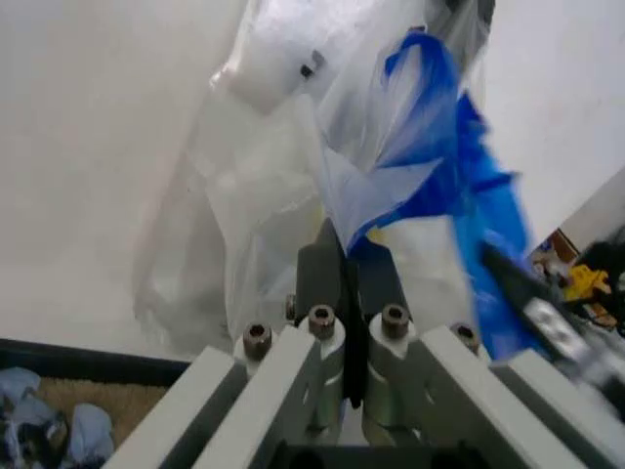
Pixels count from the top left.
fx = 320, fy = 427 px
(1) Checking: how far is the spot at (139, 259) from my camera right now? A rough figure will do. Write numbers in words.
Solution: Fifteen inches.
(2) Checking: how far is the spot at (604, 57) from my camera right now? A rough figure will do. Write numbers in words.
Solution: Sixteen inches.
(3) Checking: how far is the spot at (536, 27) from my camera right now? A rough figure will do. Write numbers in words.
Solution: Fourteen inches.
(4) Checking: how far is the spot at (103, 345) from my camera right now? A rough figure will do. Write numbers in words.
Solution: Seventeen inches.
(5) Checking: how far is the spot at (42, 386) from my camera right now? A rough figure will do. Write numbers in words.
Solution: Sixteen inches.
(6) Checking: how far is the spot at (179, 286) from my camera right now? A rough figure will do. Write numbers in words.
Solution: Twelve inches.
